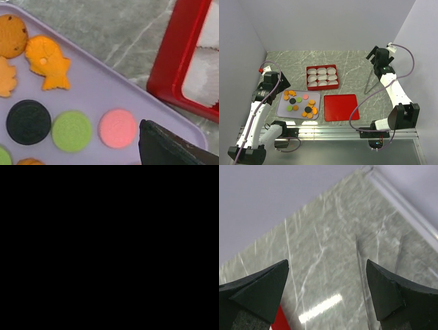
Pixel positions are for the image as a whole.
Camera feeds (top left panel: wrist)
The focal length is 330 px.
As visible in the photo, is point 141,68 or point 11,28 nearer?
point 11,28

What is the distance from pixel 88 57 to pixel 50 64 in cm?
4.3

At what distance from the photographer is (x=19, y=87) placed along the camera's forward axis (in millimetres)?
327

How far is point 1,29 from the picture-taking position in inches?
12.24

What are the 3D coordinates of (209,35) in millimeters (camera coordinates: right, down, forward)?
(115, -55, 404)

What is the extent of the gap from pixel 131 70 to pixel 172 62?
0.048m

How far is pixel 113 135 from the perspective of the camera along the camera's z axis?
14.30 inches

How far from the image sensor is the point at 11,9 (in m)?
0.316

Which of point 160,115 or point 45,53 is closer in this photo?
point 45,53

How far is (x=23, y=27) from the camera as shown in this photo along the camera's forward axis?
1.052 ft

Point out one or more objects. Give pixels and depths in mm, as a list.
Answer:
- black cookie [30,122]: 321 mm

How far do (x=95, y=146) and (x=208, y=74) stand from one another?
0.158 meters

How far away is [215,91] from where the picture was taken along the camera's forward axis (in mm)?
394

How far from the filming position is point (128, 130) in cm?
37.0

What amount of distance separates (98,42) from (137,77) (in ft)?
0.198

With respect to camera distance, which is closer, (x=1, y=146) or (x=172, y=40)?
(x=1, y=146)

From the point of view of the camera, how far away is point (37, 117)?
0.323 m

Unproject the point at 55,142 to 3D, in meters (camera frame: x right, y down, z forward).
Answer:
(-0.057, 0.062, 0.337)
